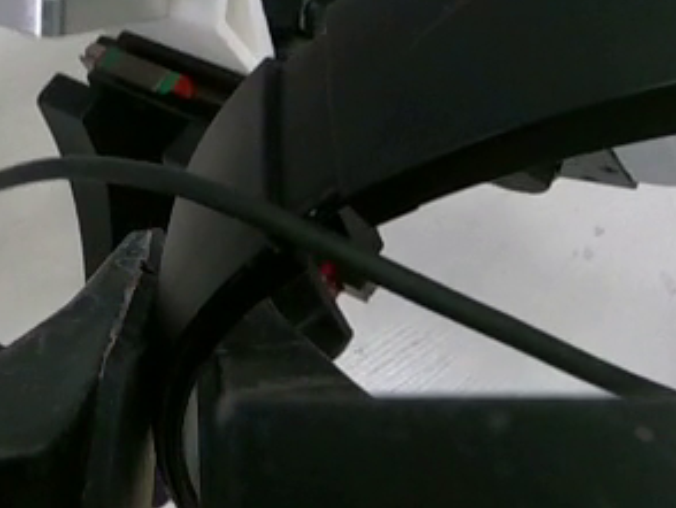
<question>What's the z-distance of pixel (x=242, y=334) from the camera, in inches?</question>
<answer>3.9 inches</answer>
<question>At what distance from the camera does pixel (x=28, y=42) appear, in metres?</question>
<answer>0.479 metres</answer>
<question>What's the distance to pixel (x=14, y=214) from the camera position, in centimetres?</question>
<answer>47.3 centimetres</answer>
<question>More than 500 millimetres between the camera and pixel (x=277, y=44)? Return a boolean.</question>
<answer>false</answer>
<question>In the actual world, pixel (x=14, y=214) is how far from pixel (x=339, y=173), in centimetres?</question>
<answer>43.5 centimetres</answer>
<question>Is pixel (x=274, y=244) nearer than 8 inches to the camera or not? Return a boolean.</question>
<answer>true</answer>
